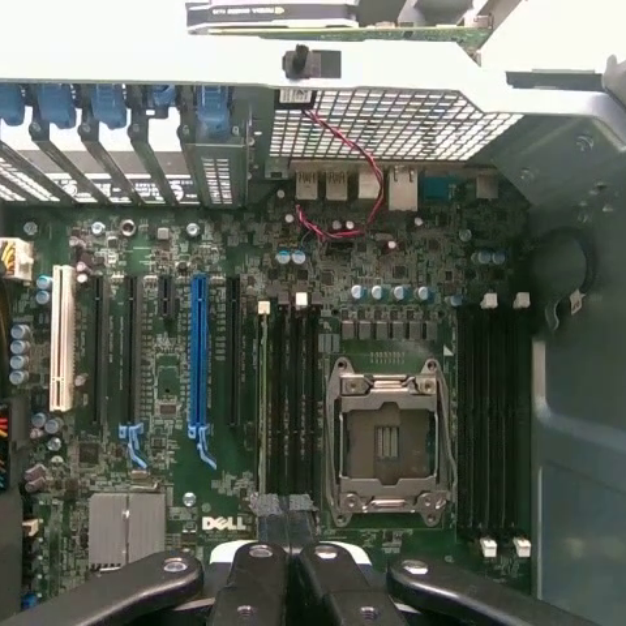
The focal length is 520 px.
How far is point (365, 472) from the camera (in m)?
0.312
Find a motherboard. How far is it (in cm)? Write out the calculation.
Pixel: (234, 368)
Edge pixels: (20, 389), (527, 381)
Size in pixels = sqrt((527 - 20)**2 + (389 - 381)**2) = 507 px
Real size ~ 31.3 cm
Depth = focal length * real size / size in pixels = 520 * 31.3 / 507 = 32.1 cm
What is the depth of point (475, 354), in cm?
31.8
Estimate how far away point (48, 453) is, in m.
0.311
